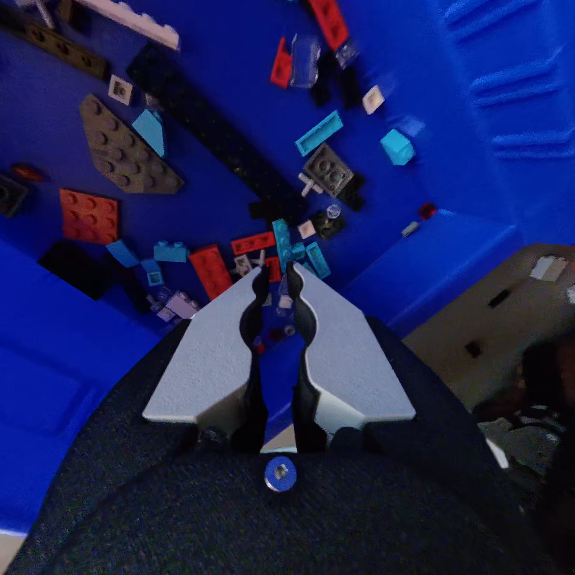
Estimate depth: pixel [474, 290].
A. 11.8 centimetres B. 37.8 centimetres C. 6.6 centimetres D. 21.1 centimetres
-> D.
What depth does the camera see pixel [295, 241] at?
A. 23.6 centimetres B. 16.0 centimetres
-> B.
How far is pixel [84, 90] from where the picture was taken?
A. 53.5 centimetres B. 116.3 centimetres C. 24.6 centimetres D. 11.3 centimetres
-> D.
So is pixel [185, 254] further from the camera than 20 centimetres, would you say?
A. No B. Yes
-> A.
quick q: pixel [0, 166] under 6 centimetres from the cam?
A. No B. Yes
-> A.
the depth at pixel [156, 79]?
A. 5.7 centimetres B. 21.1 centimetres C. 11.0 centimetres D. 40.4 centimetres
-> C.
